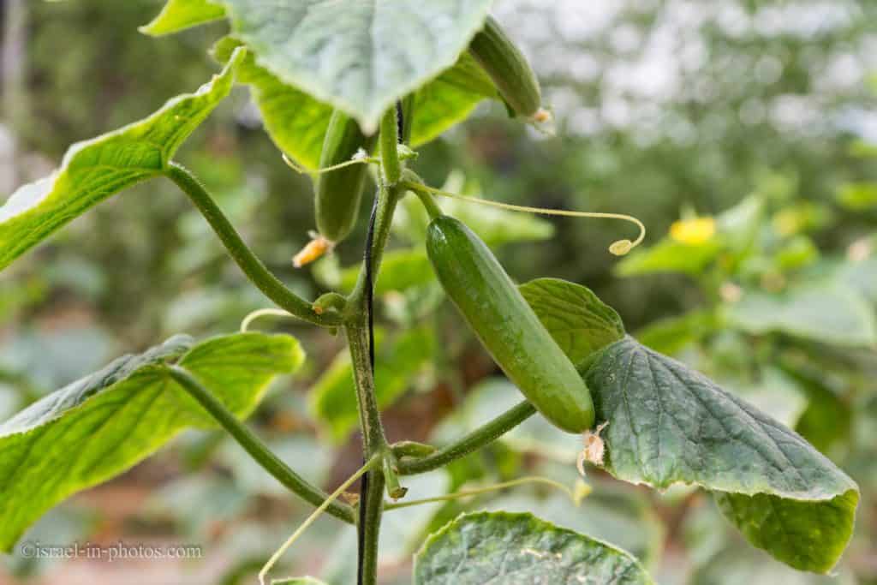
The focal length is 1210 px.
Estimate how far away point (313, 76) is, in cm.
46.9
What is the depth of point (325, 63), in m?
0.475
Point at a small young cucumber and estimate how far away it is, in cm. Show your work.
Pixel: (507, 325)
Edge pixels: (432, 222), (584, 429)
Span in pixels = √((584 - 432)² + (429 - 222)²) = 257 px
Real span ≈ 12.5 cm
Distance from the camera = focal length × real span / span in pixels = 1210 × 12.5 / 257 = 58.9 cm
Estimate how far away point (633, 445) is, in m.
0.575
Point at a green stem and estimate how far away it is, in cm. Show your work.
Pixel: (258, 446)
Edge pixels: (169, 367), (354, 522)
Span in pixels = √((354 - 169)² + (522 - 367)²) = 241 px
Real span ≈ 13.0 cm
Distance from the camera = focal length × real span / span in pixels = 1210 × 13.0 / 241 = 65.3 cm
